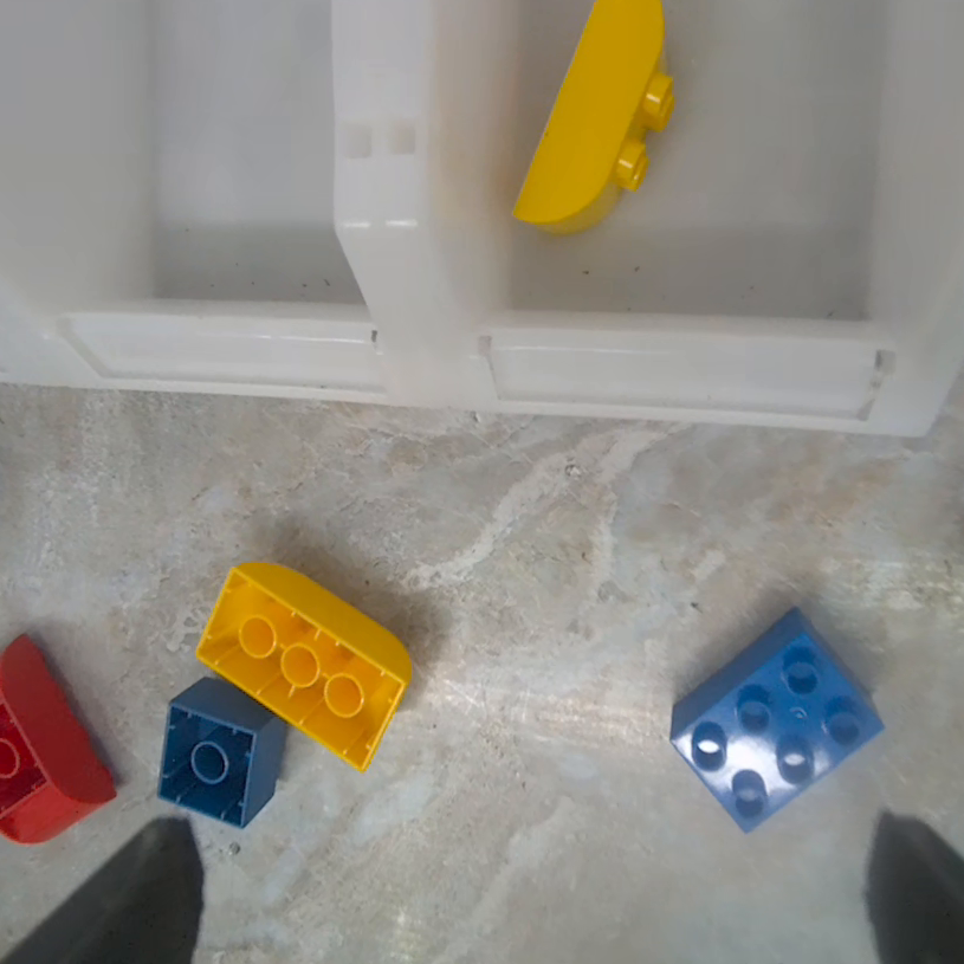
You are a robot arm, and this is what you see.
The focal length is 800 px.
Operator: Check whether the width of the blue square lego @ [227, 737] is under 0.6 inches. (yes/no)
Robot: no
Operator: Depth to the blue square lego @ [227, 737], please. I need it in inches. Digits only.
Robot: 10.0
